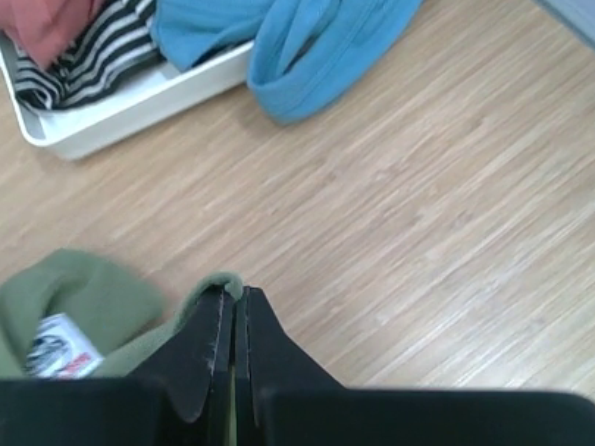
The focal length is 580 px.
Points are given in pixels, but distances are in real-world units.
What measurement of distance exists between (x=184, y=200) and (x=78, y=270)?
7.7 cm

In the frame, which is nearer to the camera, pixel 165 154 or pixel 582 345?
pixel 582 345

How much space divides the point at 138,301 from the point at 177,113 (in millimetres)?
128

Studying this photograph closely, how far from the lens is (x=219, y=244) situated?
34.8cm

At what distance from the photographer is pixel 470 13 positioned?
382mm

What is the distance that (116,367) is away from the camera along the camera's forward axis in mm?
306

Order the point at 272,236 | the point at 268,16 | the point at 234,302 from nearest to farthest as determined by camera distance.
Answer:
the point at 234,302 < the point at 268,16 < the point at 272,236

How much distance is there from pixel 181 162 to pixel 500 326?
0.212 meters

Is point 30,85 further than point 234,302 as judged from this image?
Yes

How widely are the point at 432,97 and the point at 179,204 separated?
6.71 inches

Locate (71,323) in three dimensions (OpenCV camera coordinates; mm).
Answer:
(-130, 58, 318)

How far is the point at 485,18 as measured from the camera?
38.0 cm

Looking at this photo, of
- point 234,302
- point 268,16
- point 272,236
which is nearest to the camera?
point 234,302

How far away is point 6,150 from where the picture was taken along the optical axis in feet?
1.246

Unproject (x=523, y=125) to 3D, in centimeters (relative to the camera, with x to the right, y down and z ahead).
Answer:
(13.4, -5.8, 35.5)

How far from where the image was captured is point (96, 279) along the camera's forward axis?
330mm

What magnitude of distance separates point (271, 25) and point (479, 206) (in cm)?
15.7

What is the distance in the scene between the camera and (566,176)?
1.127 feet

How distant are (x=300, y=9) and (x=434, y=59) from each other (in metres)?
0.106

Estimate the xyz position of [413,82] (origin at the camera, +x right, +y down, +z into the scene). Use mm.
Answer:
(72, -88, 370)

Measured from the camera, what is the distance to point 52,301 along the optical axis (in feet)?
1.053

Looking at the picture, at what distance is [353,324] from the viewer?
32.7 centimetres

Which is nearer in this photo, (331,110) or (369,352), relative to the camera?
(369,352)
